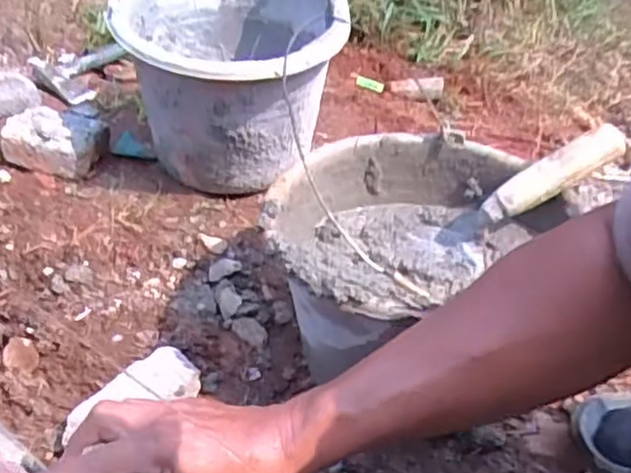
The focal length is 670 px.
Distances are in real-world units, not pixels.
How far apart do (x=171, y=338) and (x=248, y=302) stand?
9.0 centimetres

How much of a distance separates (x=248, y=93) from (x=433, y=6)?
623mm

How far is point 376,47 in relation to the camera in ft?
3.90

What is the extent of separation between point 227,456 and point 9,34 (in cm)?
101.1

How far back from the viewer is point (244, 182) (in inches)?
30.38

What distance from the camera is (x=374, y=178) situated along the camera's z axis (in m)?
0.68

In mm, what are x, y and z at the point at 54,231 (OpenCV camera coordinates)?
(-294, -6, 740)

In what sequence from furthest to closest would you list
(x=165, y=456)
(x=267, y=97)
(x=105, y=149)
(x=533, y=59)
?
(x=533, y=59), (x=105, y=149), (x=267, y=97), (x=165, y=456)

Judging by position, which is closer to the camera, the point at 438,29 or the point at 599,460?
the point at 599,460

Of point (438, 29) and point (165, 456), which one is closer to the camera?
point (165, 456)

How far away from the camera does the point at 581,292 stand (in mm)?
325

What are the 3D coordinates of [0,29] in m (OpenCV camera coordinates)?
(-0.552, -0.363, 1.162)

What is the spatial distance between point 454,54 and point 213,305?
689 mm

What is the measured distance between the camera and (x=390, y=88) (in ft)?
3.55

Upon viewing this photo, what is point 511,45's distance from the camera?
1.19m

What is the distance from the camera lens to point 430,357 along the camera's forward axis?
0.35 metres

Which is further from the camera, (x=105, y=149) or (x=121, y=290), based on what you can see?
(x=105, y=149)

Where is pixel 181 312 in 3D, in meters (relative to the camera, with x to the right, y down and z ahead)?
(-0.144, 0.081, 0.710)

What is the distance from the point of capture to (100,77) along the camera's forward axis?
1.05m

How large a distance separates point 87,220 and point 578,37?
936 mm

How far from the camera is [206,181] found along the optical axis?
2.553ft

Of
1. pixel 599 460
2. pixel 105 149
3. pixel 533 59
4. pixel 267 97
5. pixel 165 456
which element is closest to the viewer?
pixel 165 456

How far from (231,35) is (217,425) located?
0.63m
